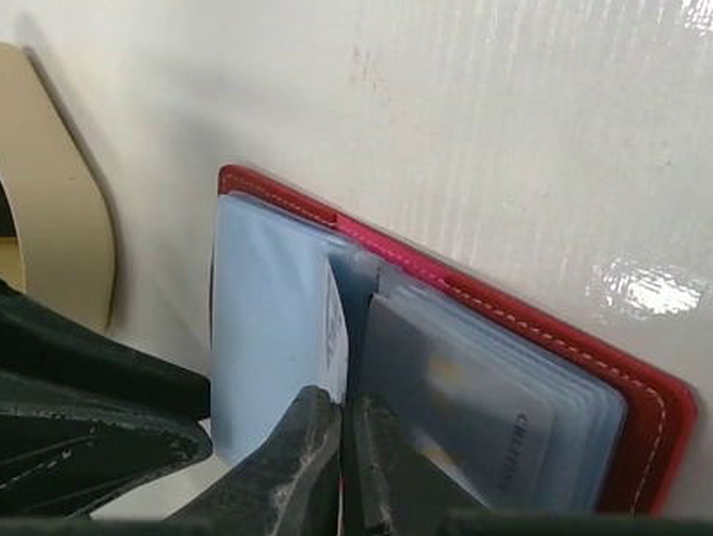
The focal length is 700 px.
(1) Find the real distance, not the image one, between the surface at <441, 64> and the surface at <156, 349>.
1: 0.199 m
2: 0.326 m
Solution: 1
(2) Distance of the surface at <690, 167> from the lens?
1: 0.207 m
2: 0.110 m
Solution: 2
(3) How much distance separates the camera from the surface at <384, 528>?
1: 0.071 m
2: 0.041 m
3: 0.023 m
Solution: 1
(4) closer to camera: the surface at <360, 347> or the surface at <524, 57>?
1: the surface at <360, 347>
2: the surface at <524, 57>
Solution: 2
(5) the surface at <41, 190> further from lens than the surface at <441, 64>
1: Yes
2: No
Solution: 1
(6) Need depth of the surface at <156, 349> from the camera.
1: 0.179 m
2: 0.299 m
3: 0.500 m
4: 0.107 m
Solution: 2
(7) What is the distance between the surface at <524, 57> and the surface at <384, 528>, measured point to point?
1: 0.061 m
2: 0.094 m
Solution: 2
